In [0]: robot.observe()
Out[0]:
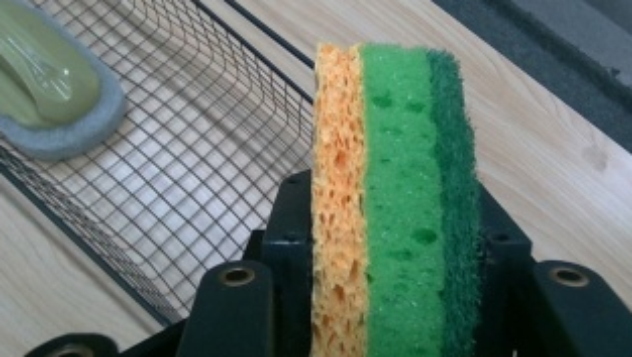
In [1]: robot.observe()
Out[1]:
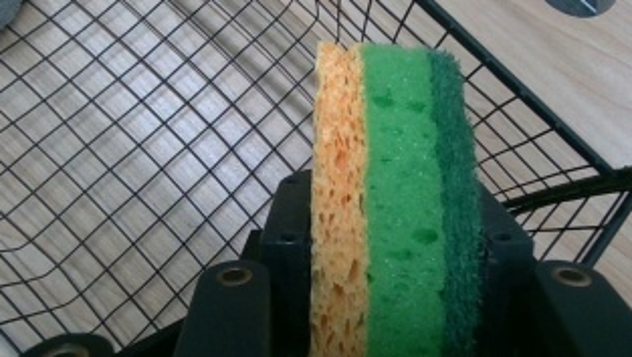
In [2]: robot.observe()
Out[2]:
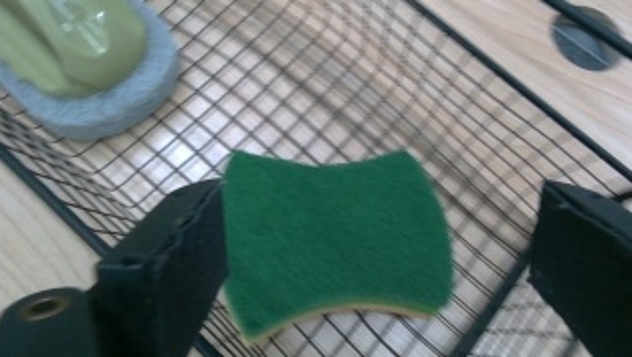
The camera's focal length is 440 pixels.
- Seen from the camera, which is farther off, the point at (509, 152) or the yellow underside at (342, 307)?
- Looks like the point at (509, 152).
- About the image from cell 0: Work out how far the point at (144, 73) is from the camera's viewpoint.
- The depth is 33.9 centimeters.
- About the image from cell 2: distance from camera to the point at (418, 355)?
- Maybe 20.1 centimeters.
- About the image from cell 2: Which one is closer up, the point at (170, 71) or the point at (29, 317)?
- The point at (29, 317).
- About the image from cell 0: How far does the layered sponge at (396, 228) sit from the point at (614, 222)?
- 36.9 centimeters or so.
